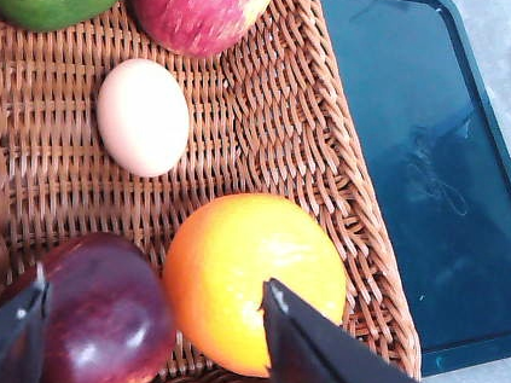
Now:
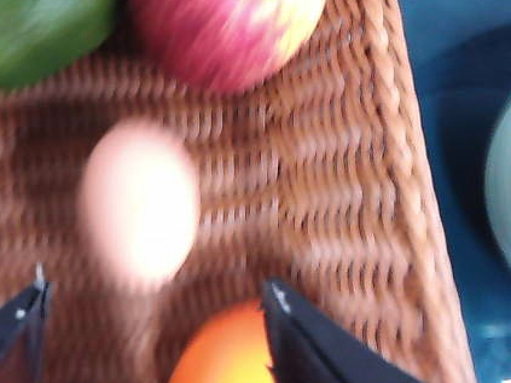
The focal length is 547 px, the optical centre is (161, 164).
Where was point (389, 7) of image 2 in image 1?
[313, 1]
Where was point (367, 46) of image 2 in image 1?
[300, 24]
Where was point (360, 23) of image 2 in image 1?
[294, 11]
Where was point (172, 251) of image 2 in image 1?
[170, 154]
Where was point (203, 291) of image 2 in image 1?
[182, 209]
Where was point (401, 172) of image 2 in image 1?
[330, 104]
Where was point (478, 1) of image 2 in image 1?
[358, 35]
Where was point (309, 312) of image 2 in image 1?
on the gripper
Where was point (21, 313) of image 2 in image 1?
on the gripper
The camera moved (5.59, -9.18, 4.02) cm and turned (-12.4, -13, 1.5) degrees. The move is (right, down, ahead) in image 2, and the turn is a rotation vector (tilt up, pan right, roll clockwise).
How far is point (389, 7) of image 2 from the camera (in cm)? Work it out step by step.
Match in image 1: (313, 1)
Lens distortion: small
With the camera's turn undone = (313, 1) rotated by (12.4, 13, -1.5) degrees = (476, -172)
Shift in y = -172 - 7 = -179 px
Pixels from centre = -172 - 164 = -336 px
Depth = (focal length × move down - pixels from centre × move ahead) / shift = (547 × (-9.18) - (-336) × 4.02) / (-179) = (-5021.46 - (-1350.72)) / (-179) = -3670.74 / (-179) = 20.5 cm
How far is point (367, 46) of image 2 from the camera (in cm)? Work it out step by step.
Match in image 1: (300, 24)
Lens distortion: small
With the camera's turn undone = (300, 24) rotated by (12.4, 13, -1.5) degrees = (457, -139)
Shift in y = -139 - 46 = -185 px
Pixels from centre = -139 - 164 = -303 px
Depth = (focal length × move down - pixels from centre × move ahead) / shift = (547 × (-9.18) - (-303) × 4.02) / (-185) = (-5021.46 - (-1218.06)) / (-185) = -3803.4 / (-185) = 20.6 cm
